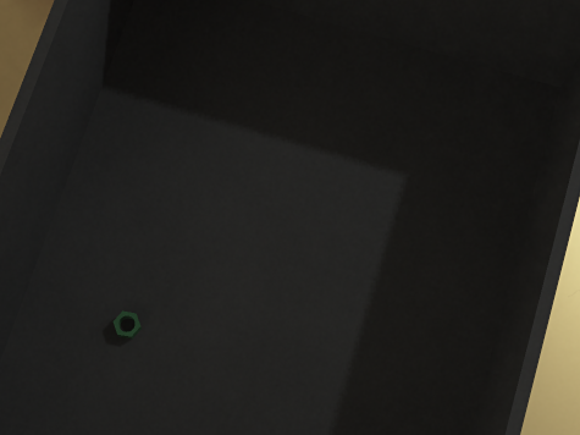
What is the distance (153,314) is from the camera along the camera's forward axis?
66.5 centimetres

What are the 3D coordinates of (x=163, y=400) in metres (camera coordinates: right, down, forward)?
(-0.067, 0.096, 0.652)

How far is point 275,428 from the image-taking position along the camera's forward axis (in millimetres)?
649

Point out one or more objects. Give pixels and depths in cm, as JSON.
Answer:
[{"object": "nut", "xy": [123, 317], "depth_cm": 65.9}]

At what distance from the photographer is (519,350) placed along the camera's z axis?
0.565 metres

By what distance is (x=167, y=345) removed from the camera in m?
0.661

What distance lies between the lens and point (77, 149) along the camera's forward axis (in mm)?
688

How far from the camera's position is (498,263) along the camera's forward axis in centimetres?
67.7

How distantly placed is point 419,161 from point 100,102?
0.182 m

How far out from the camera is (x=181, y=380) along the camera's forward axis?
0.655 m

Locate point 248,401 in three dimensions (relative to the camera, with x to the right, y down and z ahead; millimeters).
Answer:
(-22, 96, 653)

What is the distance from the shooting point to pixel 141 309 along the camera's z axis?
0.666 meters

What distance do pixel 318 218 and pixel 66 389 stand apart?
163 mm
